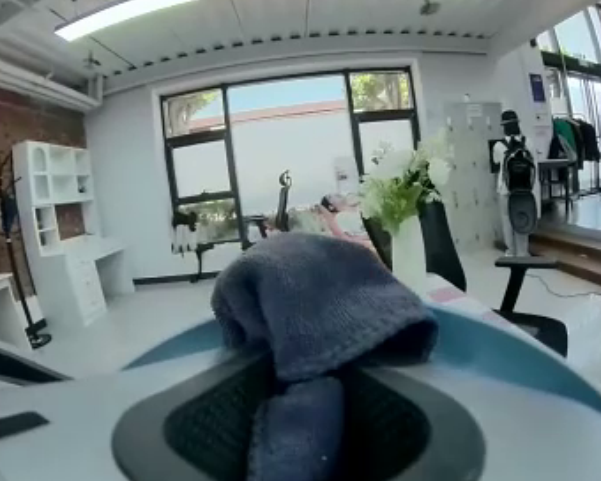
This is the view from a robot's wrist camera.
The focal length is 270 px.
Depth of the cloth at (313, 301) from the viewer (cm)? Leave out the unit. 9
At what distance from the camera does the spot at (119, 64) appear (cm)? Leave out the unit. 261
Out of the spot at (464, 64) and the spot at (524, 34), which one is the farther away? spot at (464, 64)
Distance, the spot at (119, 64) to the cloth at (313, 301) (cm)? Leave out the unit. 409
Tell me how far it is between the spot at (464, 64) and the spot at (524, 34). Give it in cm. Leave out the unit. 91
